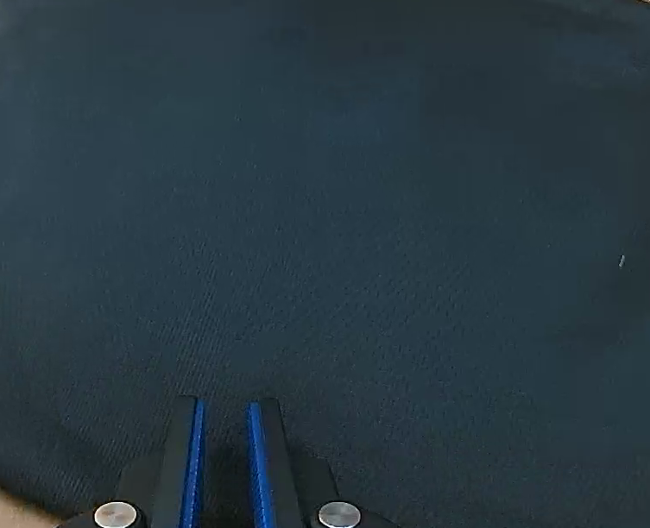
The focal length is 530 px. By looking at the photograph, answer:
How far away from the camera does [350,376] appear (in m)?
0.147

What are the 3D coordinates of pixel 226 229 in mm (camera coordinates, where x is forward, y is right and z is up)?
(170, -31, 11)

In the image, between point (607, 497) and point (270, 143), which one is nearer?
point (607, 497)

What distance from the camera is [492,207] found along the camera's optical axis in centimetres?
17.1

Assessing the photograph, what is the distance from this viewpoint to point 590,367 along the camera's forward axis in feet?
0.482

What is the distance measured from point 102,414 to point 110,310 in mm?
33

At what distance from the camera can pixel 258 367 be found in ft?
0.488

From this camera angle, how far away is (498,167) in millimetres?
177

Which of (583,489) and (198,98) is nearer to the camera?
(583,489)

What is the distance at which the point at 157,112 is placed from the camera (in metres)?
0.191

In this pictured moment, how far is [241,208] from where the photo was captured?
17.3 cm

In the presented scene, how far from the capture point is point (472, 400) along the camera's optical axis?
0.144m

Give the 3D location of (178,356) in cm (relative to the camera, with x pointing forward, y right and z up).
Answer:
(15.2, -4.2, -2.7)

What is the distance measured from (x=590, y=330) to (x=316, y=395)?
0.278ft

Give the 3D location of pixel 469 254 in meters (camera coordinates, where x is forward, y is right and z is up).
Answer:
(0.163, 0.044, 0.003)

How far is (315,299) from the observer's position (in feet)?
0.516

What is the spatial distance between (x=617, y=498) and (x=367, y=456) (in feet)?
0.244

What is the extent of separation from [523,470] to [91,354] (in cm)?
12.9

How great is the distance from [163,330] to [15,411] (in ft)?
0.176

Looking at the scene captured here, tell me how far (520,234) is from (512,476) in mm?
73

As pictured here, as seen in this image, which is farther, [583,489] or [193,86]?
[193,86]
